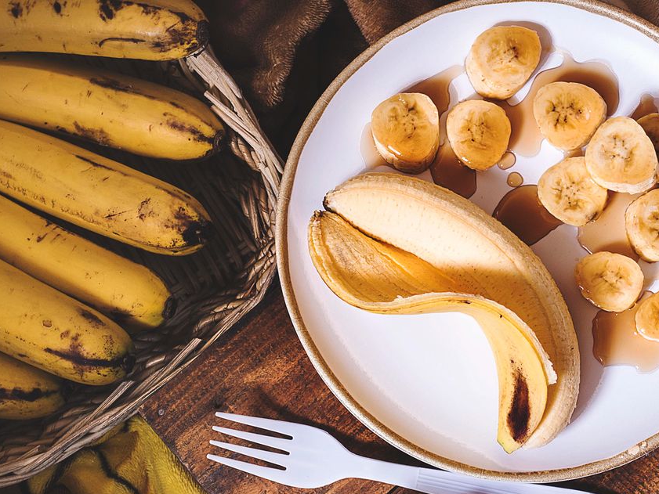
> width of the banana slice at pixel (407,131)? In meters, please. Round it. Leave out the unit.
0.03
